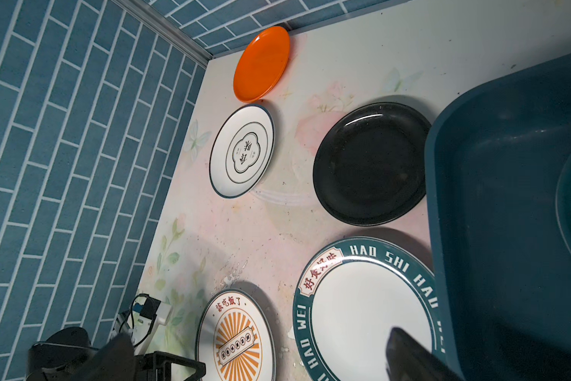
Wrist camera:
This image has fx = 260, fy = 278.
- Do you know how far the fingertips are from the binned lettered plate near (235, 350)?
[A] 8.6 in
[B] 5.0 in
[C] 14.7 in
- C
